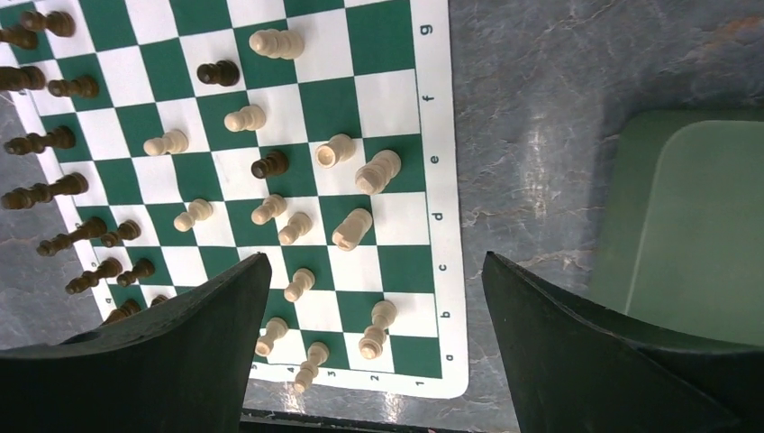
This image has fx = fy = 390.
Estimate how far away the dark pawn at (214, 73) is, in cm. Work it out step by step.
True size ≈ 2.6 cm
Endpoints: (197, 73), (239, 73)
Apparent size = 239 - 197 = 42 px
Distance from the camera = focal length × true size / apparent size = 390 × 2.6 / 42 = 24.1 cm
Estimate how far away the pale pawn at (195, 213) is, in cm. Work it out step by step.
True size ≈ 2.8 cm
Endpoints: (179, 230), (207, 202)
Apparent size = √((207 - 179)² + (230 - 202)²) = 40 px
Distance from the camera = focal length × true size / apparent size = 390 × 2.8 / 40 = 27.3 cm
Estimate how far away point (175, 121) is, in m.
0.272
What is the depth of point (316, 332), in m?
0.309
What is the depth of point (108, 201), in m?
0.313
